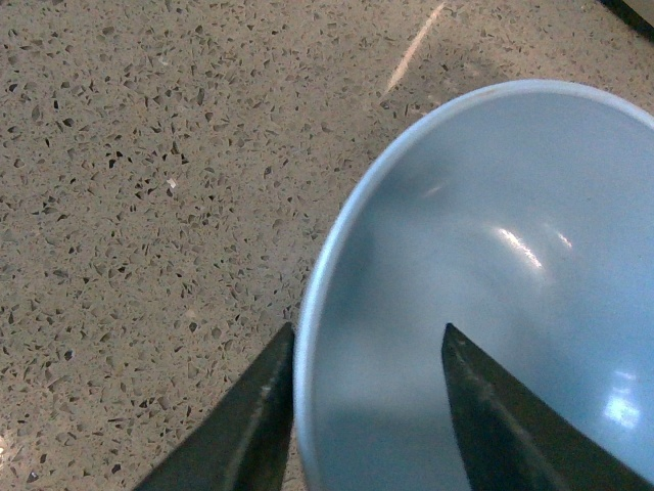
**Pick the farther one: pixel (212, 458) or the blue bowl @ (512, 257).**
the blue bowl @ (512, 257)

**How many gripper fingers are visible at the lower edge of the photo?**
Two gripper fingers are visible.

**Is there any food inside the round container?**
No, there is no food visible inside the container.

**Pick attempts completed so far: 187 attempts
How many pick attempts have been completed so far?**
A total of 187 pick attempts have been completed so far.

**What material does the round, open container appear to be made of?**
The container appears to be made of plastic.

